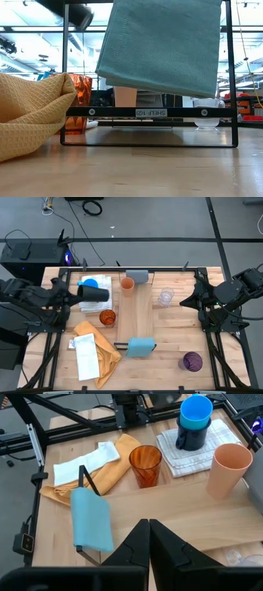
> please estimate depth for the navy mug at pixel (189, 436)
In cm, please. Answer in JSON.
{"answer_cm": 58.5}
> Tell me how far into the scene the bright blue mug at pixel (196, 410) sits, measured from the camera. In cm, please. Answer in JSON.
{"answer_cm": 55.5}
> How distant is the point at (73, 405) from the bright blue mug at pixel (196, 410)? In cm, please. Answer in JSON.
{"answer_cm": 243.9}
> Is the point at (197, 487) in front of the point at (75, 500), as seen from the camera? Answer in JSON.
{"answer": false}
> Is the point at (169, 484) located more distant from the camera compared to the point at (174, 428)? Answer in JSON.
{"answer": false}
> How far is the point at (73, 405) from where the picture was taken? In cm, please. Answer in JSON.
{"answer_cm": 258.1}
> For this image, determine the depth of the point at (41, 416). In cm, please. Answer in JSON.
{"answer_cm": 216.8}
